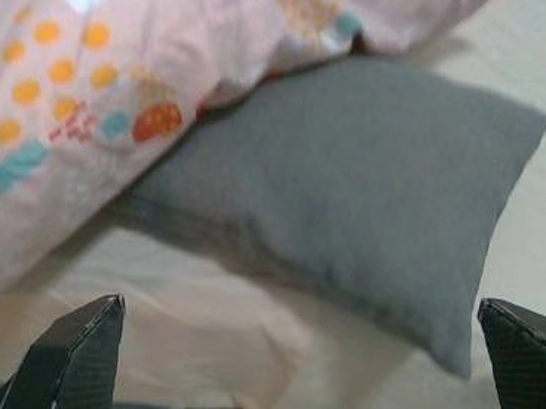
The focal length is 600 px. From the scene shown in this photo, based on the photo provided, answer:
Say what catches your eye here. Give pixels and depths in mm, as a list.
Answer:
- grey pillow [359, 183]: 428 mm

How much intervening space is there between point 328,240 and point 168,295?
146mm

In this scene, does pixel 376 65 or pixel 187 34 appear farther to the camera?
pixel 376 65

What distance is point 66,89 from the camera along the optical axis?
13.22 inches

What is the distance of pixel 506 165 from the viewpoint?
0.492m

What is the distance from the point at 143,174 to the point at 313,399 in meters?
0.266

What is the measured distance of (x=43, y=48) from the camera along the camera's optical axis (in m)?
0.339

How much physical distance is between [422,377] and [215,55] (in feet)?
1.057

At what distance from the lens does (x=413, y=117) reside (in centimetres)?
46.9

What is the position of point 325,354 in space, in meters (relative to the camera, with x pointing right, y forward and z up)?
(0.044, 0.505, -0.126)

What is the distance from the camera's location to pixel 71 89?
337 millimetres

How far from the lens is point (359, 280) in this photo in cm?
41.4

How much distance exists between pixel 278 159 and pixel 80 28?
0.156m

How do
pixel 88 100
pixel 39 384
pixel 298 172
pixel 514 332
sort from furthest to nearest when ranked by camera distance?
pixel 298 172 > pixel 88 100 > pixel 514 332 > pixel 39 384

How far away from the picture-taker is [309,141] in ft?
1.437

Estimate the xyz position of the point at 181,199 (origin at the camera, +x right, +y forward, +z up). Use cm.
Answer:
(-6.6, 43.4, 0.3)

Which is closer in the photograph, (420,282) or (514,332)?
(514,332)

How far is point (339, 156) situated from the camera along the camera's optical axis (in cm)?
43.5
